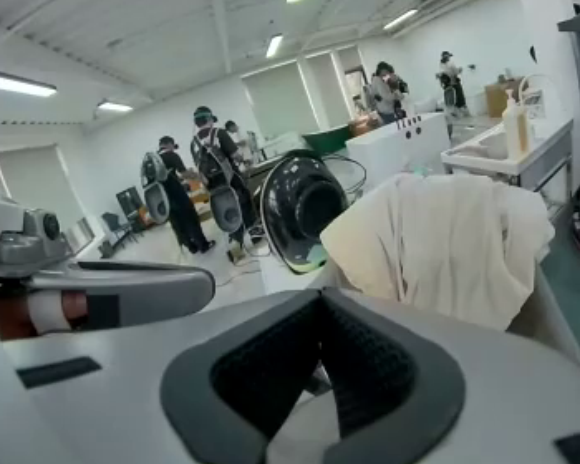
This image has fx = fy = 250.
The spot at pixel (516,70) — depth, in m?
2.780
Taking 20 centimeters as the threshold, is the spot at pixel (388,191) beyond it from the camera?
yes
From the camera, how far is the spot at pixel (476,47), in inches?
126.9
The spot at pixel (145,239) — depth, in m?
4.870
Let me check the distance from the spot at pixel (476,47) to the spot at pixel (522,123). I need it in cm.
486.8
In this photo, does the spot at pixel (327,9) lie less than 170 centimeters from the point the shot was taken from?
no
